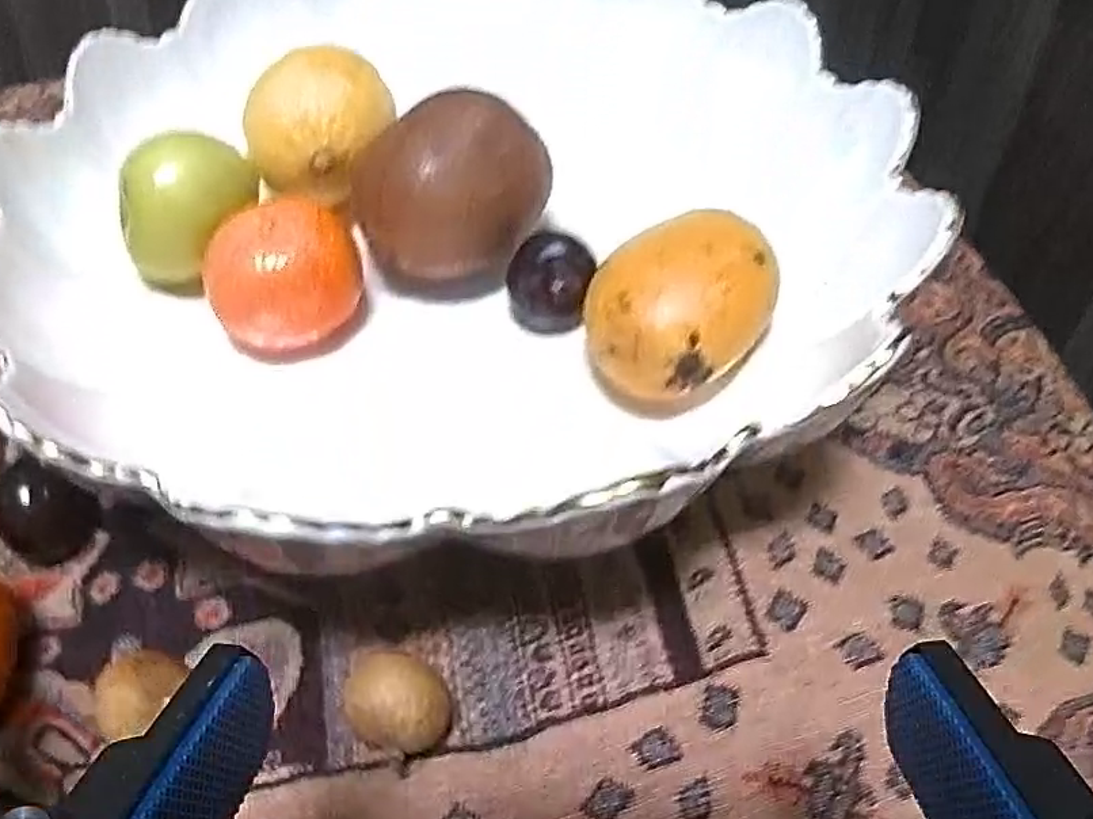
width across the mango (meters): 0.06
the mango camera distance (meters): 0.20
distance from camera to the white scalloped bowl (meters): 0.22
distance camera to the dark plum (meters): 0.18
